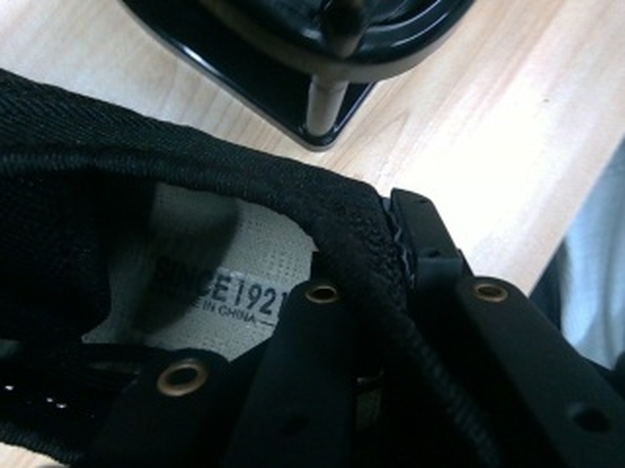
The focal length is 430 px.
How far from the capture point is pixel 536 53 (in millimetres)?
259

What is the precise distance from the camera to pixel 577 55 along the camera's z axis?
0.855 ft

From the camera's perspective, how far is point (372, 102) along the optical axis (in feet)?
0.820

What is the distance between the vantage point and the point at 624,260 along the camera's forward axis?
0.973 feet

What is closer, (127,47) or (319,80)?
(319,80)

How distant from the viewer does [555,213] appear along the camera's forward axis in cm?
25.3

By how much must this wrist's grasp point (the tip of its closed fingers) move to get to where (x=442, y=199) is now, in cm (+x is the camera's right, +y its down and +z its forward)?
(5.8, -2.3, 13.9)

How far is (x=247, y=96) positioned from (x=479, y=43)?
0.149 metres

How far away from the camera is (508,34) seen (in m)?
0.259

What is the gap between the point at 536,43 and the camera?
25.9cm

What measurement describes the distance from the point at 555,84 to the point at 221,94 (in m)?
0.208

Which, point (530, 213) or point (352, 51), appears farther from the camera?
point (530, 213)

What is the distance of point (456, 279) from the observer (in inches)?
3.30

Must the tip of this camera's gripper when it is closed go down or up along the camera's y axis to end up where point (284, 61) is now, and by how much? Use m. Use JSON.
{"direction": "up", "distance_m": 0.062}

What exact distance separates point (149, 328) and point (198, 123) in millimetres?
119

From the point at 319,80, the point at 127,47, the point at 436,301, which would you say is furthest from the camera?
the point at 127,47

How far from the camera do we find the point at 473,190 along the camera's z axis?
25.1 cm

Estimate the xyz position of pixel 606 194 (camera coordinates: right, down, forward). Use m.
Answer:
(0.231, -0.032, 0.312)

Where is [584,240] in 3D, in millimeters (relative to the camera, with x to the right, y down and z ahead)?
(211, 5, 309)

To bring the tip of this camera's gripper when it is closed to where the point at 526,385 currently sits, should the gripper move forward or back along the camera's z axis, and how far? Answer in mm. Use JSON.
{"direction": "back", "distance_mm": 56}

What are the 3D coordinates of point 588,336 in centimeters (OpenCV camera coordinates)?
(21.1, 7.8, 30.3)

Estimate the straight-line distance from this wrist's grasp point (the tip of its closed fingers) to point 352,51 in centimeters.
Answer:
7.0

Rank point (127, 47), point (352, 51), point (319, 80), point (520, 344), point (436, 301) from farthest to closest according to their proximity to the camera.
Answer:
point (127, 47), point (319, 80), point (352, 51), point (436, 301), point (520, 344)

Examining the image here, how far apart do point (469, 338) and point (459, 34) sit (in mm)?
244

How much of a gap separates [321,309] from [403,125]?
19.8 cm

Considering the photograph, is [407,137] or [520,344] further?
[407,137]

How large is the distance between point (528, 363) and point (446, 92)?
0.228 m
